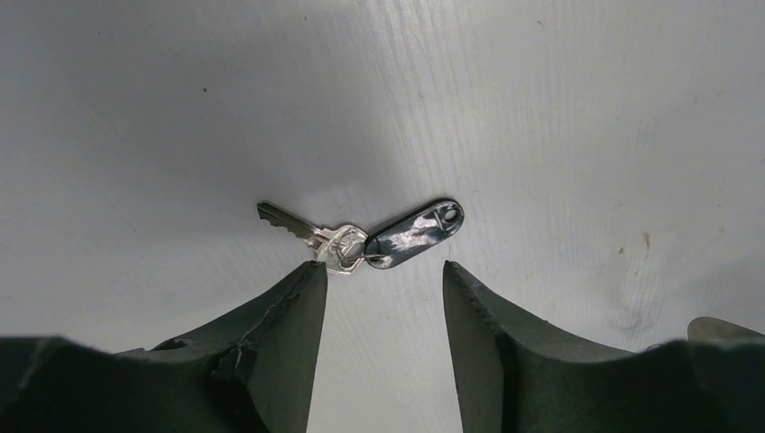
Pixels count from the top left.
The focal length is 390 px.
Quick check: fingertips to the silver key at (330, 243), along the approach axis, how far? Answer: ~2.1 centimetres
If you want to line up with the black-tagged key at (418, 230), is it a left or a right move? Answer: right
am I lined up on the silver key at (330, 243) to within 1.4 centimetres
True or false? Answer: false
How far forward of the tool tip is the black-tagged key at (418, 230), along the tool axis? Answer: ~2.9 centimetres
